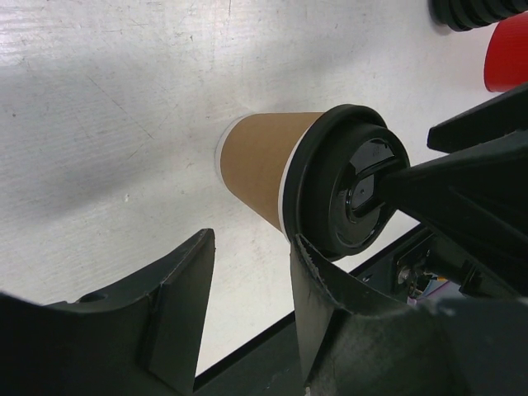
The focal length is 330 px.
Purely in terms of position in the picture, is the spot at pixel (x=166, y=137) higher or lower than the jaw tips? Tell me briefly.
The spot at pixel (x=166, y=137) is higher in the picture.
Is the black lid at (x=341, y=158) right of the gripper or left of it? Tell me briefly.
From what I can see, right.
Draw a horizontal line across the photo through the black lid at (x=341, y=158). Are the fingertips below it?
Yes.
